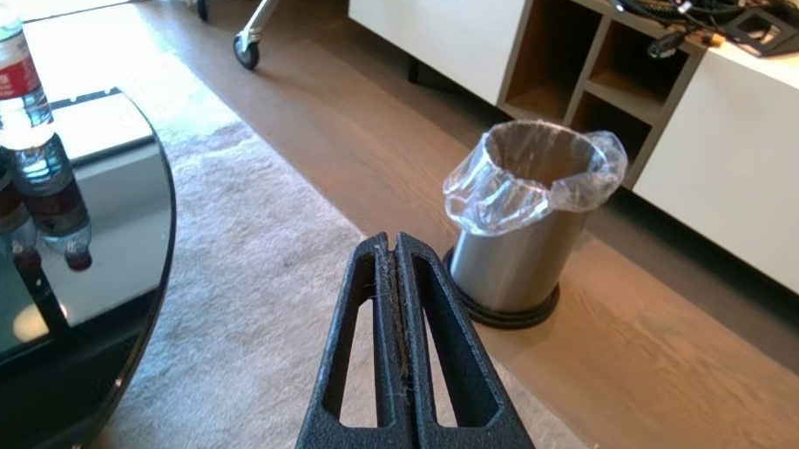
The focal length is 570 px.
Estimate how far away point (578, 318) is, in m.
1.07
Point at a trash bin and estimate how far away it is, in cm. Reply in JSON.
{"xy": [525, 222], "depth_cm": 78.1}
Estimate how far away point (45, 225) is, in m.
0.52
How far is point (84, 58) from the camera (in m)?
1.62
